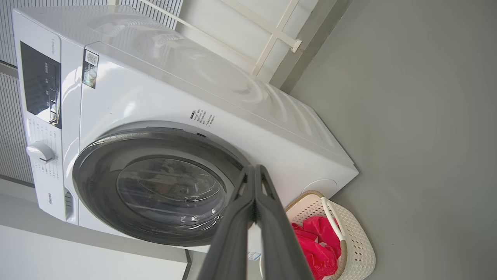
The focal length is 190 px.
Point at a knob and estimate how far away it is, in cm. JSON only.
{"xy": [40, 153], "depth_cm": 39.6}
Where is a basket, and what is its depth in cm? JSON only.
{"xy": [358, 258], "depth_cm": 36.0}
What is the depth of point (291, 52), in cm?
111.5
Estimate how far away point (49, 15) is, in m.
0.317
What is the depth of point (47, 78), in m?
0.327
